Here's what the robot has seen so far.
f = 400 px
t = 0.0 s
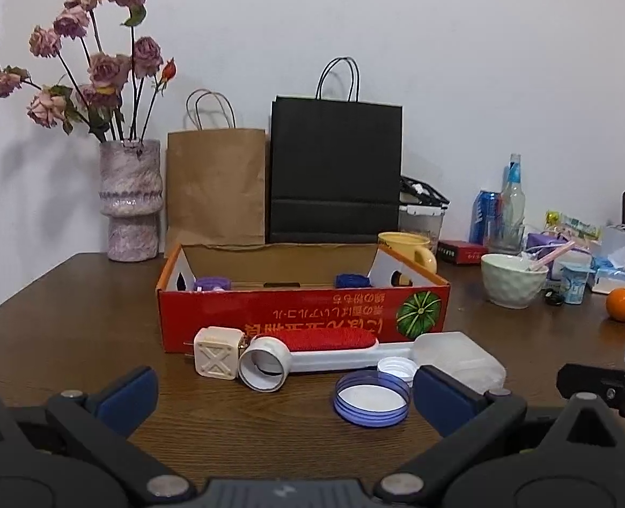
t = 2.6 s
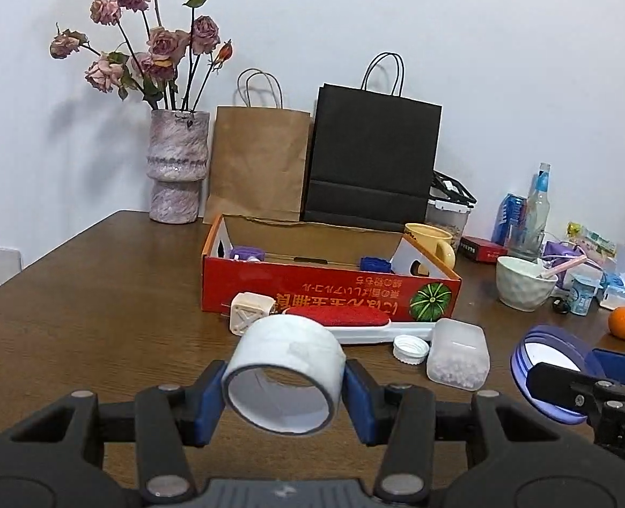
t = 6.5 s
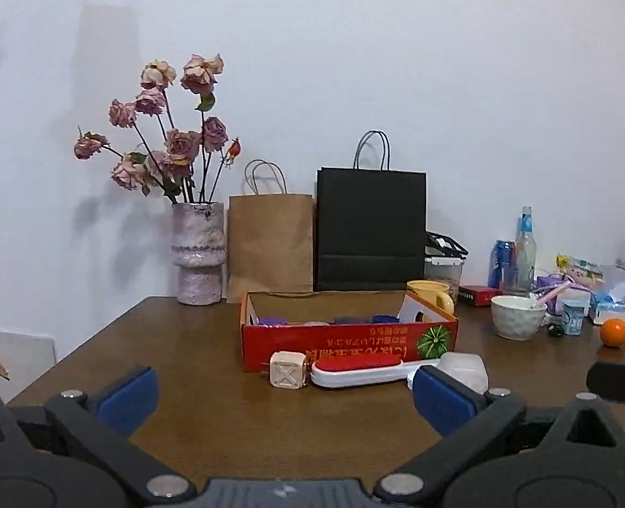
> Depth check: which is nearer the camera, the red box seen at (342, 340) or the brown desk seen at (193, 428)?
the brown desk
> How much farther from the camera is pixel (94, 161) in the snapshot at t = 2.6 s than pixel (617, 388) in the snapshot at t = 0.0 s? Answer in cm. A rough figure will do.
72 cm
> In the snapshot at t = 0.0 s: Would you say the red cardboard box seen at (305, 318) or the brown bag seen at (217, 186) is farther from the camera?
the brown bag
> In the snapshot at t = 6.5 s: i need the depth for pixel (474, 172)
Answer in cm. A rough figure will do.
102 cm
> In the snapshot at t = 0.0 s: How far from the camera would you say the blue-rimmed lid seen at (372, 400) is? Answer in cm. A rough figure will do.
32 cm
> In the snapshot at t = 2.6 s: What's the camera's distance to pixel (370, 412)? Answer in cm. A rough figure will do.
10 cm
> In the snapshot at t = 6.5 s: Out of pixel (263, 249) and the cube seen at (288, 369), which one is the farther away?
pixel (263, 249)
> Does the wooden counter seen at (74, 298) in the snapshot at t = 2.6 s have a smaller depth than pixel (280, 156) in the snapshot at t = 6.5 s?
yes
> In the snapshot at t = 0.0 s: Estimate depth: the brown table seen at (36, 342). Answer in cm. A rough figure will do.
37 cm
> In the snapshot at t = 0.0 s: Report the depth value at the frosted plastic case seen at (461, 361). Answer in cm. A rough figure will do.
33 cm
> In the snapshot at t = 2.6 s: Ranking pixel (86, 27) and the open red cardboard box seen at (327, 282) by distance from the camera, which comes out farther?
pixel (86, 27)
